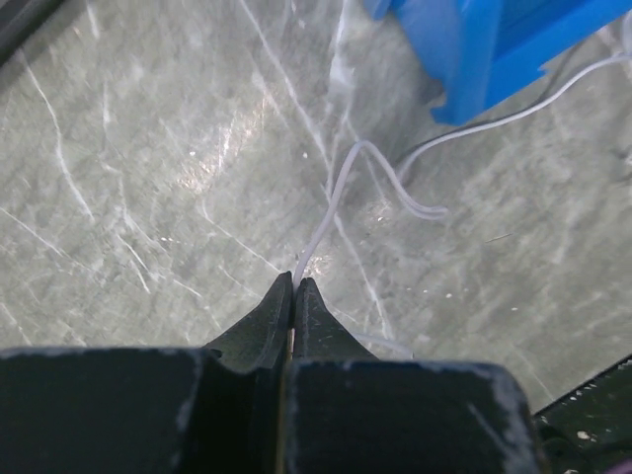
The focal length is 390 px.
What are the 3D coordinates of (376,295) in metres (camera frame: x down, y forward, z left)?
(0.036, 0.248, -0.040)

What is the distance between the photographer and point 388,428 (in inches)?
1.19

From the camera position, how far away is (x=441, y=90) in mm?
208

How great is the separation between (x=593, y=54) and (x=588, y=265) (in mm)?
121

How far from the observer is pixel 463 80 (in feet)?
0.423

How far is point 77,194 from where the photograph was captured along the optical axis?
0.759ft

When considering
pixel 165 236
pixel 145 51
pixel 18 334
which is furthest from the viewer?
pixel 18 334

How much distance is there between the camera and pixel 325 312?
0.106m

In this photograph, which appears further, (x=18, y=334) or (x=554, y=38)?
(x=18, y=334)

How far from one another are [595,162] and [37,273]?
1.143ft

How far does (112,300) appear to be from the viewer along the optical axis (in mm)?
254

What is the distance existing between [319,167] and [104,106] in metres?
0.126

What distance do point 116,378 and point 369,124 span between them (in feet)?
0.664

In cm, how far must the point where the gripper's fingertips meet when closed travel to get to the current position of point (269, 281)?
10.0

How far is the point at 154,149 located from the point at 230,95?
5.5cm

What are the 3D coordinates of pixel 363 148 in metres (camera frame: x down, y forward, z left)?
(-0.051, 0.219, -0.028)

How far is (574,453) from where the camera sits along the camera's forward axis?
0.894 feet

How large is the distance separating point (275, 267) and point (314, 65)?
11.9cm

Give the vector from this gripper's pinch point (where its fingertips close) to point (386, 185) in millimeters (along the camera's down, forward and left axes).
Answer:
(-49, 76, -48)

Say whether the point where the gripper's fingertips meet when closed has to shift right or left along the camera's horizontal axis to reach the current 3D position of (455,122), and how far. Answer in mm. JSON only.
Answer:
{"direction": "right", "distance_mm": 64}

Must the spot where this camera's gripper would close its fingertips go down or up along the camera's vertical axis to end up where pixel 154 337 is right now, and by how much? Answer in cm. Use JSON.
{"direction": "down", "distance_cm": 4.9}

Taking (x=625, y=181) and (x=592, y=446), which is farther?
(x=592, y=446)

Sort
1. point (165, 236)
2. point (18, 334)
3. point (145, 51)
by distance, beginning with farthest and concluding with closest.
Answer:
point (18, 334) > point (165, 236) > point (145, 51)

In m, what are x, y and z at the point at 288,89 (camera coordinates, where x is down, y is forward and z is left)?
(-0.082, 0.210, 0.014)

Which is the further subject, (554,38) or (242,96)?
(242,96)

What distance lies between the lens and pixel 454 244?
0.235 meters

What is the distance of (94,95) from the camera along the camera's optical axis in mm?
213
